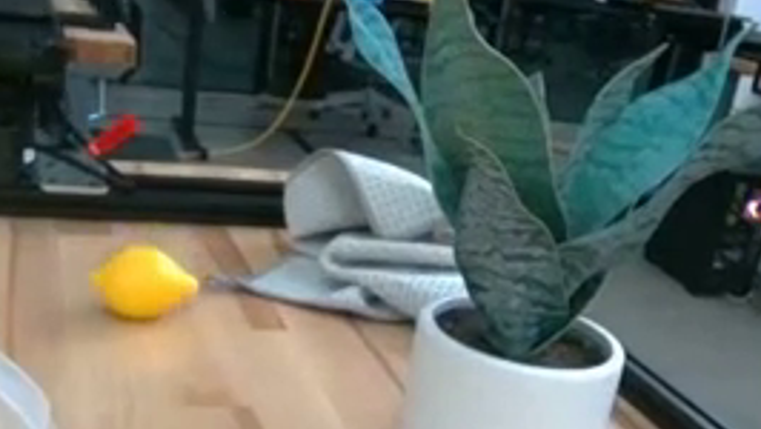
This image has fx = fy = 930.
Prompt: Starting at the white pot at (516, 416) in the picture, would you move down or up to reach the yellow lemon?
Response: up

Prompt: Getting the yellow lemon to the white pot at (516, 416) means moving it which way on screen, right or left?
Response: right

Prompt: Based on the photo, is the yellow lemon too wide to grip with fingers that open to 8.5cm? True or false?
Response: False

